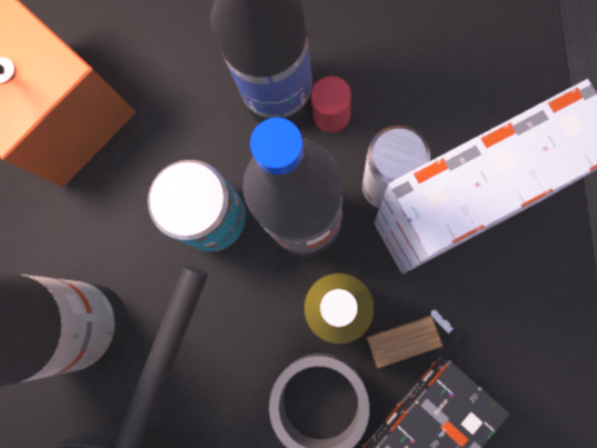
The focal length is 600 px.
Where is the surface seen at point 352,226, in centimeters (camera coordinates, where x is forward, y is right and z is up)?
(64.1, 5.8, -0.2)

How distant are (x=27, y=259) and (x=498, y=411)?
0.504 m

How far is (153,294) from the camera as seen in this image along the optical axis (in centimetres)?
64.5

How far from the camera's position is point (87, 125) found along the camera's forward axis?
616 mm

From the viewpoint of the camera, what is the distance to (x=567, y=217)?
24.67 inches

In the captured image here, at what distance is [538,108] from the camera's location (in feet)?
1.450

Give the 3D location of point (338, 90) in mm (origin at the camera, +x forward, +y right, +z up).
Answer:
(599, 40, 133)

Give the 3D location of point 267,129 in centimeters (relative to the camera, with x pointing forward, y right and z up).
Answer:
(35.0, -1.8, 5.5)

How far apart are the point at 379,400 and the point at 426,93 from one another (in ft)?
1.077

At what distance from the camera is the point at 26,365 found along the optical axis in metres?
0.451

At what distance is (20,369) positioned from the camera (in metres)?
0.448

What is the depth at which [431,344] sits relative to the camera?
0.591 m

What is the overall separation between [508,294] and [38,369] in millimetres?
445

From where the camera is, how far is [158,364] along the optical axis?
0.505m

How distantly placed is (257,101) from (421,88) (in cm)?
19.4

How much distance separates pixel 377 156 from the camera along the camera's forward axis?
20.21 inches

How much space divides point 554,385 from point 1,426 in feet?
1.861

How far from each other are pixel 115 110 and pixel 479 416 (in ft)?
1.533
